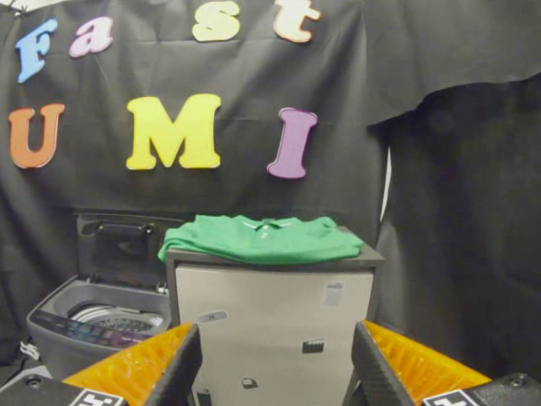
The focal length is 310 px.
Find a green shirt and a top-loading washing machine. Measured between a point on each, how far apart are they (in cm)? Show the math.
Green shirt: at (262, 238), depth ~ 57.8 cm
Top-loading washing machine: at (97, 328), depth ~ 57.6 cm
Gap across the image ~ 48.3 cm
Depth gap = 57.8 - 57.6 = 0.2 cm
Straight-line distance = sqrt(gap across the image**2 + depth gap**2) = sqrt(48.3**2 + 0.2**2) = 48.3 cm
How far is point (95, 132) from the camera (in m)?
1.016
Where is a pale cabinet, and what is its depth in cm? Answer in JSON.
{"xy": [274, 357], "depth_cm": 54.2}
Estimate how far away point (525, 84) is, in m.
0.436
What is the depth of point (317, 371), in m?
0.555
